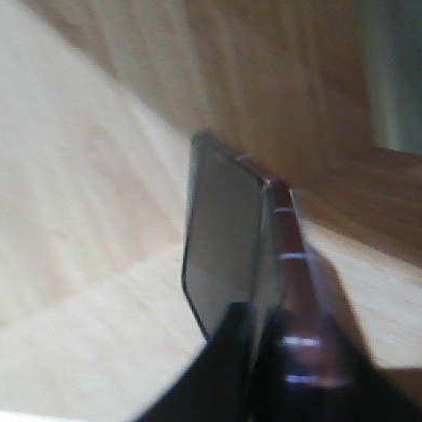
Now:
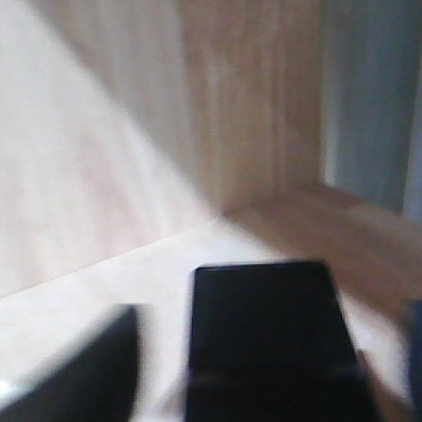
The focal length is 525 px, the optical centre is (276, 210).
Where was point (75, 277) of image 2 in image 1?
[107, 286]
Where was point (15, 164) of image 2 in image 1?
[15, 167]
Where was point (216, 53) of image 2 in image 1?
[225, 12]
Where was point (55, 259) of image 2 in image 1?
[82, 268]
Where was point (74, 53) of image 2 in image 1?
[58, 34]
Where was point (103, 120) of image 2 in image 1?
[107, 106]
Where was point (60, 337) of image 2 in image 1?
[87, 353]
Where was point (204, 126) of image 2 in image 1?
[225, 98]
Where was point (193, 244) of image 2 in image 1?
hidden
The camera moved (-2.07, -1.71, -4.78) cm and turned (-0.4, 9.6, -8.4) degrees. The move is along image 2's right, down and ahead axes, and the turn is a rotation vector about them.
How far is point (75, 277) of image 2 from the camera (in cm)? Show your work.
Same point in image 1: (107, 286)
Lens distortion: small
Without the rotation = (107, 286) rotated by (0.4, -9.6, 8.4) degrees = (-6, 254)
Shift in x = -6 - 75 = -81 px
Pixels from centre = -6 - 276 = -282 px
Depth = (focal length * move right - pixels from centre * move ahead) / shift = (525 * (-2.07) - (-282) * (-4.78)) / (-81) = (-1086.75 - 1347.96) / (-81) = -2434.71 / (-81) = 30.1 cm
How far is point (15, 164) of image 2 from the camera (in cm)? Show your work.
Same point in image 1: (15, 167)
Lens distortion: small
Without the rotation = (15, 167) rotated by (0.4, -9.6, 8.4) degrees = (-95, 110)
Shift in x = -95 - 15 = -110 px
Pixels from centre = -95 - 276 = -371 px
Depth = (focal length * move right - pixels from centre * move ahead) / shift = (525 * (-2.07) - (-371) * (-4.78)) / (-110) = (-1086.75 - 1773.38) / (-110) = -2860.13 / (-110) = 26.0 cm
